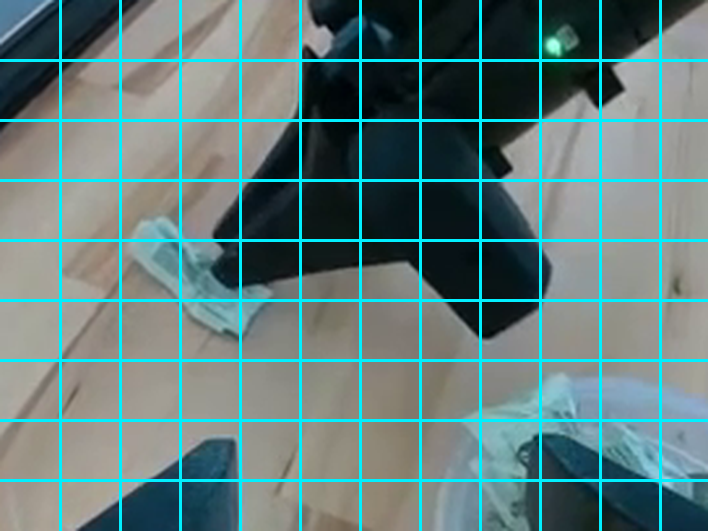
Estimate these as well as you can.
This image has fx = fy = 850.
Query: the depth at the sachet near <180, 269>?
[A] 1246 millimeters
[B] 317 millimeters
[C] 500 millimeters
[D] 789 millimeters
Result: [B]
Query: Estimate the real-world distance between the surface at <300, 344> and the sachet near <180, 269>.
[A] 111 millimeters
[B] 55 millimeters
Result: [B]
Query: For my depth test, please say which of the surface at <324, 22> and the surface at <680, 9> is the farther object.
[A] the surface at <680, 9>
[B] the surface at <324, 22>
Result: [B]
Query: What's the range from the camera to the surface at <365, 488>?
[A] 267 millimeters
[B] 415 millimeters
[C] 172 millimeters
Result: [A]
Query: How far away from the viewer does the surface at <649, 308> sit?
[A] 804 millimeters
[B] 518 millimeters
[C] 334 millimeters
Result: [C]
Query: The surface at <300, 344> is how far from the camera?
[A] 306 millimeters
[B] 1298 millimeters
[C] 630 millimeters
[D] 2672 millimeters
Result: [A]
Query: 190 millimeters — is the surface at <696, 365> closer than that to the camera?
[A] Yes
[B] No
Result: [B]
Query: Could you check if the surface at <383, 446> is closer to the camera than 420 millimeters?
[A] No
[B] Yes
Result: [B]
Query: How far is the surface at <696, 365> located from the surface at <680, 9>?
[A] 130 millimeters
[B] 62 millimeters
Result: [A]
